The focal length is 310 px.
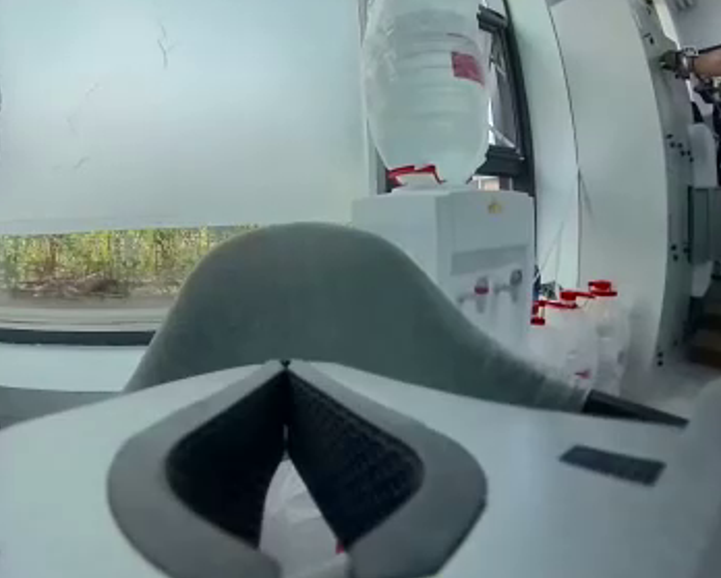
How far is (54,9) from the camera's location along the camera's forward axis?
1.480ft

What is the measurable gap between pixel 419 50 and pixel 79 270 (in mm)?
1176

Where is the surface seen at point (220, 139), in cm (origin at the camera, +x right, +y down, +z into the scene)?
(-45.9, -49.2, 88.6)

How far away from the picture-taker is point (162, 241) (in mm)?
892

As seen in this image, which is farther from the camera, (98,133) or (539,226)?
(539,226)

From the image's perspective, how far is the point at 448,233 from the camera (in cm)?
50.9

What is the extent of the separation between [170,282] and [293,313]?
839 millimetres

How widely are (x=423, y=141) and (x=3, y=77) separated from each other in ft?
4.483

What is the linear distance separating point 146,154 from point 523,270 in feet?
3.594

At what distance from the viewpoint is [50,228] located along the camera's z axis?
0.686m

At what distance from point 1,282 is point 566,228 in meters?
2.390

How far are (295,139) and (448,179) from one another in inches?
25.74

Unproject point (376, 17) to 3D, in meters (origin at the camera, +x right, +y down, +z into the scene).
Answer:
(0.064, -0.553, 0.504)

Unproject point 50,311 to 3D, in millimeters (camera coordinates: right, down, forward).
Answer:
(-1032, 150, 765)

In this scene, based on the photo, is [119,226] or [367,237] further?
[119,226]

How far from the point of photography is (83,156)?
68.1 centimetres

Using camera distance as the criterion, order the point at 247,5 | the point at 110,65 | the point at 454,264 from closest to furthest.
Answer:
the point at 454,264 → the point at 110,65 → the point at 247,5

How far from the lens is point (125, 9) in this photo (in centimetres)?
58.6

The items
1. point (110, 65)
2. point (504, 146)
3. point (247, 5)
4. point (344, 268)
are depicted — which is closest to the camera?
point (344, 268)

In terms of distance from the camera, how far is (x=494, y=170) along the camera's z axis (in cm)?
147.1

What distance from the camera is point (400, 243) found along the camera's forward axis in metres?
0.578

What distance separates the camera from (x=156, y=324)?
89.8 cm

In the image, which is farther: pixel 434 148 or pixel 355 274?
pixel 434 148
